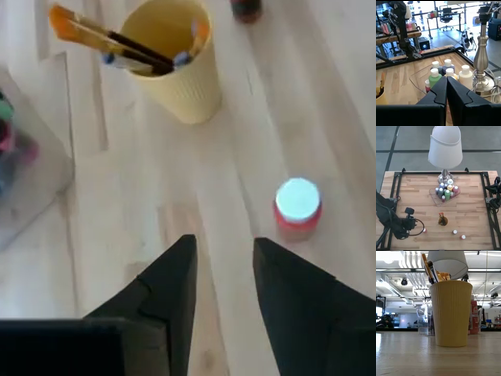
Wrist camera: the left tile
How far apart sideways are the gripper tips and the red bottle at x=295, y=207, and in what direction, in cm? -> It's 5.4 cm right.
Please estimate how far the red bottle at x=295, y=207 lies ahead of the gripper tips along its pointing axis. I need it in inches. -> Something like 3.9 in.
